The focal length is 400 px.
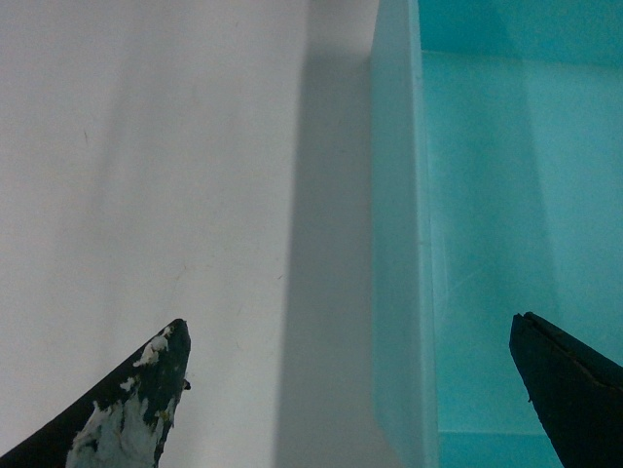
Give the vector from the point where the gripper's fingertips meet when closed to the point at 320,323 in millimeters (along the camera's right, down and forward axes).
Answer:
(-8, 16, 88)

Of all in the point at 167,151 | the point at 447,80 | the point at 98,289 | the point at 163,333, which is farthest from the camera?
the point at 447,80

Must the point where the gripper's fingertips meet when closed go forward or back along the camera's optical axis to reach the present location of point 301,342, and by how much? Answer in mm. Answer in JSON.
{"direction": "forward", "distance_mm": 84}

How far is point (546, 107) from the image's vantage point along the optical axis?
240mm

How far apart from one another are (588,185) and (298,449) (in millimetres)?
212

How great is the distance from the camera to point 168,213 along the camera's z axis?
199 mm

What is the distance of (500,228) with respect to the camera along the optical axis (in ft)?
0.696

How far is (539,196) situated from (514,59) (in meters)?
0.094

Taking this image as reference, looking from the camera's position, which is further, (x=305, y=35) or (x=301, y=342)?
(x=305, y=35)

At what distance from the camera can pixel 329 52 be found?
9.46 inches

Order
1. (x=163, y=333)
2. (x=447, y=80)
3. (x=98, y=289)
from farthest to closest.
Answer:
(x=447, y=80) → (x=98, y=289) → (x=163, y=333)

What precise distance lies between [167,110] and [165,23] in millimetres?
64

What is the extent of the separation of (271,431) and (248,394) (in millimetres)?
19

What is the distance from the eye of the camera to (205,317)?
185mm

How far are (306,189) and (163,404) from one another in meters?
0.143

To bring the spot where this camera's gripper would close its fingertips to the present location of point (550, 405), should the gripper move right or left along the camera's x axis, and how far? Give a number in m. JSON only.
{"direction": "right", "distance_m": 0.043}

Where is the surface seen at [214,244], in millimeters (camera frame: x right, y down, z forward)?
(-52, 1, 196)

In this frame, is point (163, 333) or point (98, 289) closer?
point (163, 333)

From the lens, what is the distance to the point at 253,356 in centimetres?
18.1

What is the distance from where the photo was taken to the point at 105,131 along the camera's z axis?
21.2 centimetres

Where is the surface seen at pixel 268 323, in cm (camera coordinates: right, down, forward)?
(-2.4, 3.8, 18.6)

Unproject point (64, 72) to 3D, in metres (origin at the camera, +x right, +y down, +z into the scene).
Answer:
(-0.144, -0.096, 0.222)

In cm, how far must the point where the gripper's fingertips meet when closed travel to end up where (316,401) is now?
9.2

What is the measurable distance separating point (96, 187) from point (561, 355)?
209 millimetres

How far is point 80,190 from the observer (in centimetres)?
20.0

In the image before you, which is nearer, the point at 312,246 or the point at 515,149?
the point at 312,246

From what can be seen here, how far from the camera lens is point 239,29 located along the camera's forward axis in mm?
241
